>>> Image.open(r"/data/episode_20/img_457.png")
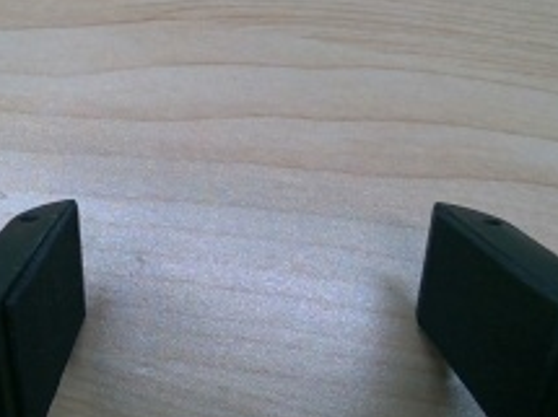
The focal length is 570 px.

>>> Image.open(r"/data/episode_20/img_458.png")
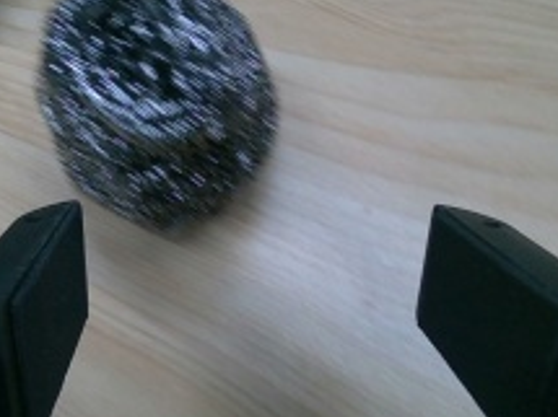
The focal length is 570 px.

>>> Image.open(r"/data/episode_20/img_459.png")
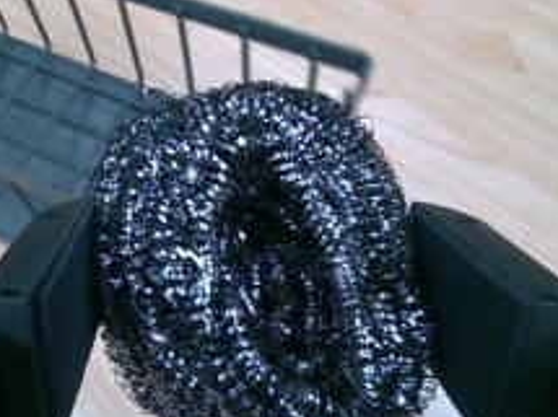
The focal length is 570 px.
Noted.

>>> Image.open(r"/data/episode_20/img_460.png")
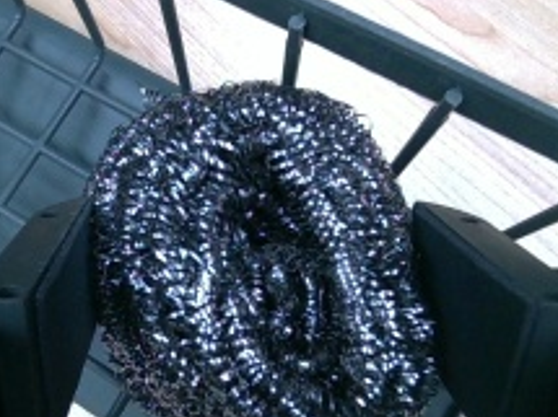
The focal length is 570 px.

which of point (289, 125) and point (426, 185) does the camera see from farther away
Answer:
point (426, 185)
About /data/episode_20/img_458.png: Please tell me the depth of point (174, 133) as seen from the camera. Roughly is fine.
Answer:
12 centimetres
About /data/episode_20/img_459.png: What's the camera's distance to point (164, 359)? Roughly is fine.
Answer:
8 centimetres
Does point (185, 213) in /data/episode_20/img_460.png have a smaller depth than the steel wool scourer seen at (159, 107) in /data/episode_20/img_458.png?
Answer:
yes
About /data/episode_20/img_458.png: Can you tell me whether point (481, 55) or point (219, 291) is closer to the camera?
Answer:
point (219, 291)
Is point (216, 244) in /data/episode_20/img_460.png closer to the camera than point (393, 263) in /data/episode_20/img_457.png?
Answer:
yes
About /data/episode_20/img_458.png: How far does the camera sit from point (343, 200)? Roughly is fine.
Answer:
16 centimetres
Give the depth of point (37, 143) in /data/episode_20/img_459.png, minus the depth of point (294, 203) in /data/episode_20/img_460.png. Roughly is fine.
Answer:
17 centimetres
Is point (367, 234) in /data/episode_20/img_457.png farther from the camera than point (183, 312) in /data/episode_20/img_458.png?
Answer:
no
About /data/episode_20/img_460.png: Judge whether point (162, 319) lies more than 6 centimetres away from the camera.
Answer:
yes
